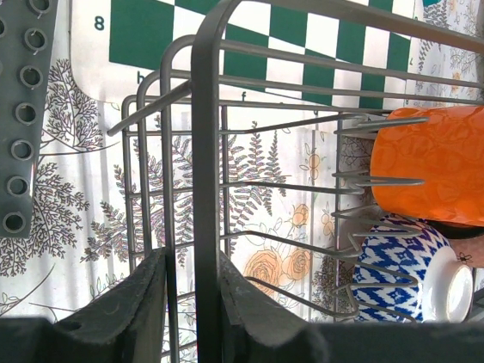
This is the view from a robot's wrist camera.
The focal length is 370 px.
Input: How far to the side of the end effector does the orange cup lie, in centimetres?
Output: right 18.6 centimeters
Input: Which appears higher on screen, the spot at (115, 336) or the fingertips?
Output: the fingertips
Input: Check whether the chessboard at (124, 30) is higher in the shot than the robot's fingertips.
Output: yes
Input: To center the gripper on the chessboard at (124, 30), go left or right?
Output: left
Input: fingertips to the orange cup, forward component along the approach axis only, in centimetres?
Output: 10.2 centimeters
